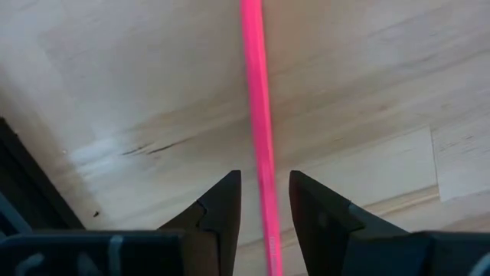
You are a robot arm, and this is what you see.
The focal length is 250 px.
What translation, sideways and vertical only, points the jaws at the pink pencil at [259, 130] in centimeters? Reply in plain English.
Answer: The end effector points straight at the pink pencil at [259, 130] after shifting 0.4 centimetres left and 2.2 centimetres up.
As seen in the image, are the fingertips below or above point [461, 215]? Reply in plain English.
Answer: In the image, the fingertips are above point [461, 215].
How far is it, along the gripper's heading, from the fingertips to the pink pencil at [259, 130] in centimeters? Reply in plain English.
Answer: Measured along the approach axis, the fingertips are short of the pink pencil at [259, 130] by 0.7 centimetres.
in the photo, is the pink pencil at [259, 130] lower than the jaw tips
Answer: No.
